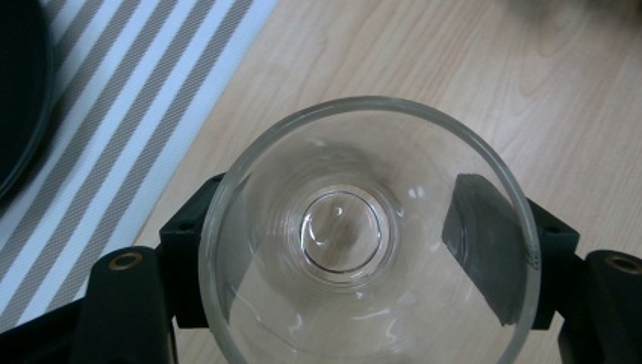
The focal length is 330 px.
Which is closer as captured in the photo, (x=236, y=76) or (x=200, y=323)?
(x=200, y=323)

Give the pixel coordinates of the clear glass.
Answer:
[367,234]

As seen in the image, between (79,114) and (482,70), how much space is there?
26.3 cm

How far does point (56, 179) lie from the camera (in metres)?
0.206

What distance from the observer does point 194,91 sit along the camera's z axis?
0.212 meters

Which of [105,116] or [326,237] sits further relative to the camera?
[105,116]

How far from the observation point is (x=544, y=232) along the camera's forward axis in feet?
0.240

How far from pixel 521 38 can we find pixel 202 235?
0.236m

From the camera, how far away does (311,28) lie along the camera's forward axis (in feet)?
0.712

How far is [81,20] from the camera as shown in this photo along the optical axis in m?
0.219

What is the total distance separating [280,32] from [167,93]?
3.31 inches

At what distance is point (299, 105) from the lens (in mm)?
211

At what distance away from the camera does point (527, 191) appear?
0.202 meters

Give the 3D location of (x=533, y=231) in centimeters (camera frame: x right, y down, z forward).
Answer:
(4.8, 1.1, 7.4)

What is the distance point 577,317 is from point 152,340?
79 mm

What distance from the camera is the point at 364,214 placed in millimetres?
166

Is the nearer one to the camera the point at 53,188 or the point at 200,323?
the point at 200,323

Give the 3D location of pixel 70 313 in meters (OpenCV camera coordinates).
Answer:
(-0.048, 0.025, 0.062)
